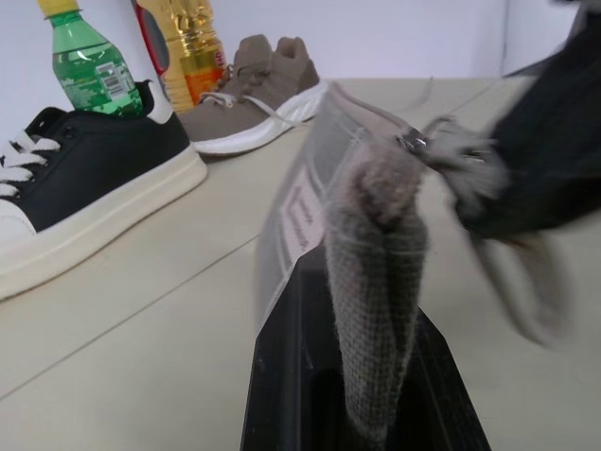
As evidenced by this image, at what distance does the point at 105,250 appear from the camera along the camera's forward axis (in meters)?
0.316

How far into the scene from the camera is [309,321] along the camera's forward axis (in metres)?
0.064

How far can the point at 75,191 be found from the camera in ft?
0.981

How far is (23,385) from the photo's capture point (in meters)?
0.200

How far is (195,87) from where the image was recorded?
19.78 inches

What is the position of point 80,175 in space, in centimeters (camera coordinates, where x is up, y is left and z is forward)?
(4.1, 17.8, 30.3)

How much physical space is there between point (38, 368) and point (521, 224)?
0.248m

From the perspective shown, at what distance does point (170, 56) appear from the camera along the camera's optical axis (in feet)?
1.623

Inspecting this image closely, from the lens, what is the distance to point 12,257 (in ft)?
0.895

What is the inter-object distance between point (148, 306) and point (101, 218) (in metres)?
0.117

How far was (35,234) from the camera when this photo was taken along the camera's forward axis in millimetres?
281

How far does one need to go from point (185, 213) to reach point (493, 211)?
12.13 inches

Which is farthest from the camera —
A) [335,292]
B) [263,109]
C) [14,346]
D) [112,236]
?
[263,109]

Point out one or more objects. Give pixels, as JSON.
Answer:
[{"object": "white label", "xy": [303, 211]}, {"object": "metal zipper slider", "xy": [411, 142]}]

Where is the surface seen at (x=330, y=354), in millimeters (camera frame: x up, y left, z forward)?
(-21, -5, 60)

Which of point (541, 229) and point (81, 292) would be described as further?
point (81, 292)

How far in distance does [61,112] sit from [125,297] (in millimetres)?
194

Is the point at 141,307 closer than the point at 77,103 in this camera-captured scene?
Yes
